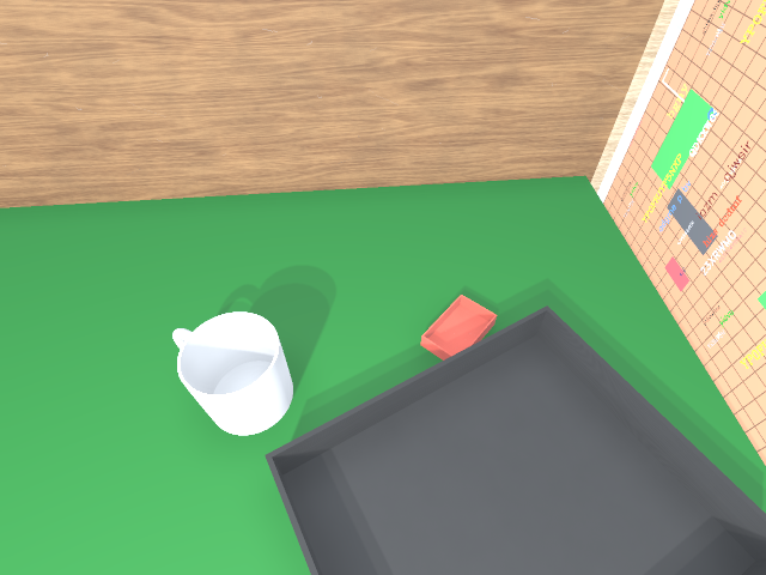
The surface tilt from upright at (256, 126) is 0°.
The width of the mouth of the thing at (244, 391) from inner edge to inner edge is 0.079 metres.
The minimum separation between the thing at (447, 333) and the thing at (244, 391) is 0.136 metres.
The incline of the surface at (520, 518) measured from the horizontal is 0°.
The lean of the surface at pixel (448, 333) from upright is 90°.
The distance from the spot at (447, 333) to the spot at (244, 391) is 0.219 metres.
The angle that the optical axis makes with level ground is 49°.
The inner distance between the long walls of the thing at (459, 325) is 0.042 metres.
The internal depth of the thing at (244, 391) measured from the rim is 0.077 metres.
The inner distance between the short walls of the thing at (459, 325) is 0.069 metres.
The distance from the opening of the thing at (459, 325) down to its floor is 0.015 metres.
